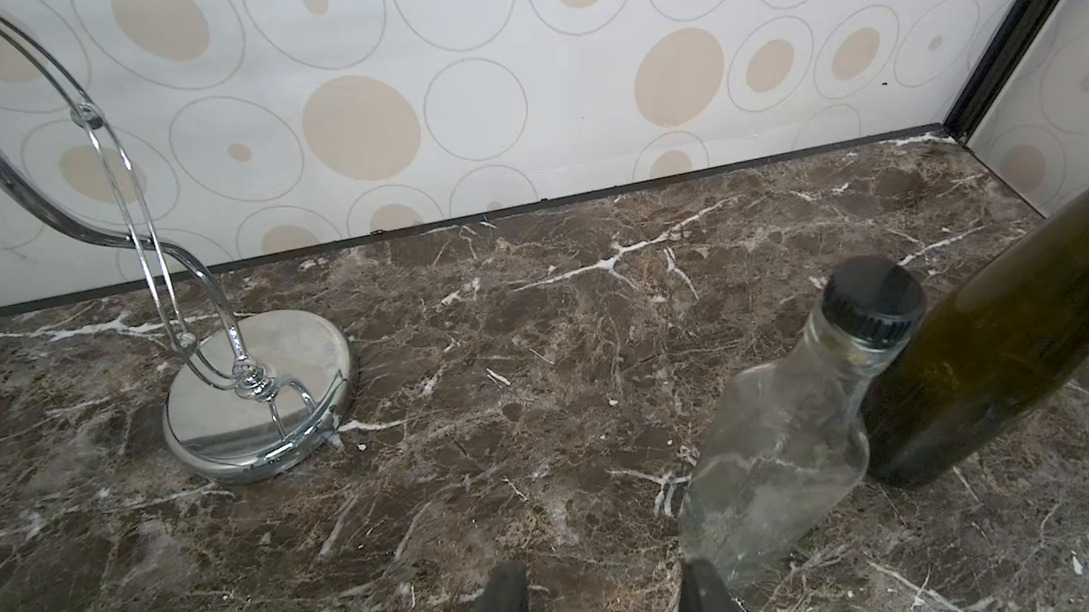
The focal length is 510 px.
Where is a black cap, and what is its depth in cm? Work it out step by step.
Position in the image: (873, 298)
Edges: (851, 334), (896, 263)
Apparent size = √((896 − 851)² + (334 − 263)²) = 84 px
True size ≈ 2.7 cm
Depth = focal length × true size ÷ apparent size = 510 × 2.7 ÷ 84 = 16.4 cm
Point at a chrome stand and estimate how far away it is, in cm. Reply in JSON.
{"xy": [250, 418], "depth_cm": 39.8}
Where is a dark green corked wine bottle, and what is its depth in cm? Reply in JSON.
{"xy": [1009, 333], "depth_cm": 27.1}
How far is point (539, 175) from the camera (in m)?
0.593
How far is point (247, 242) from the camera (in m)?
0.541
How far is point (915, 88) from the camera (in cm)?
66.1
